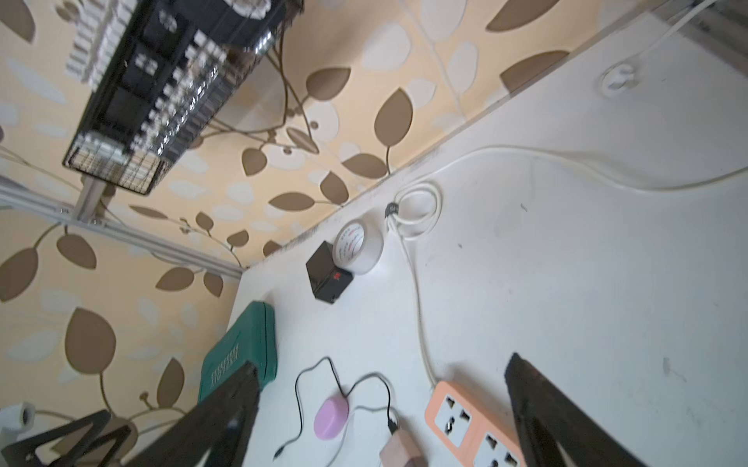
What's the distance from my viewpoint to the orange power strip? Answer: It's 25.6 cm away.
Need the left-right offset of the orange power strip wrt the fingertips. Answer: 9.5 cm to the right or so.
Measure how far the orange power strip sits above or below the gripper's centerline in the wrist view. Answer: 20.0 cm down in the wrist view.
